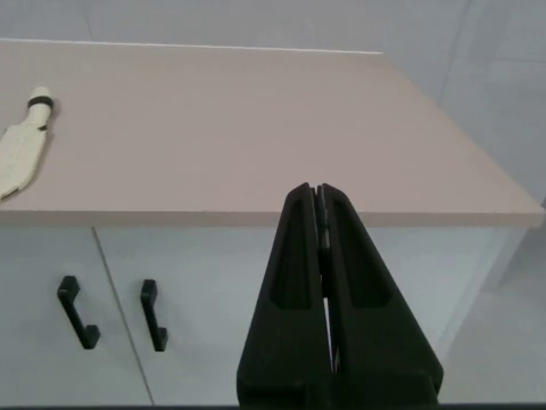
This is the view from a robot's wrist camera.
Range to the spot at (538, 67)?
~85.9cm
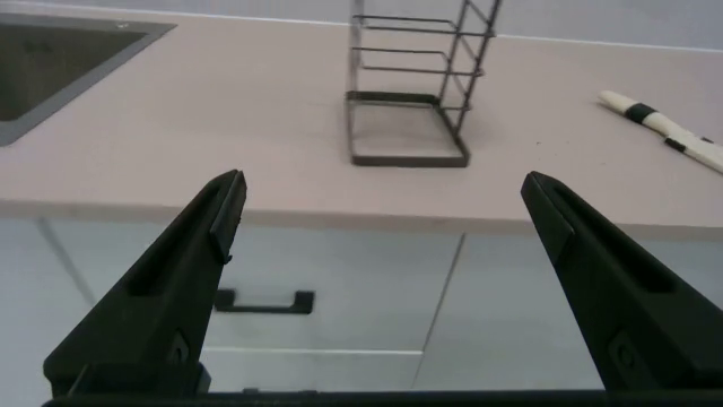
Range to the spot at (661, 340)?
~7.2cm
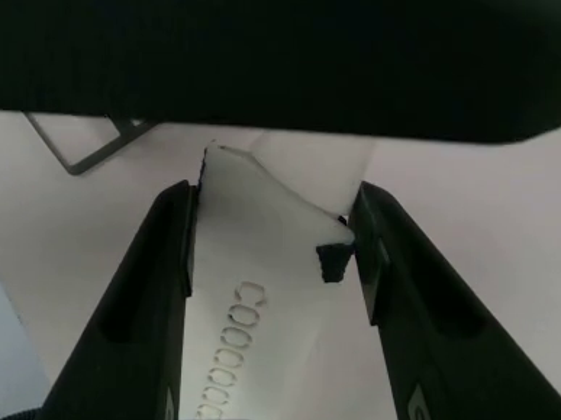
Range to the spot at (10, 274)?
~27.6cm
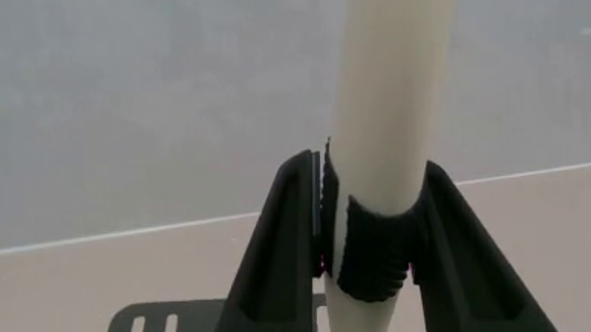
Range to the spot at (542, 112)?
~68.0cm
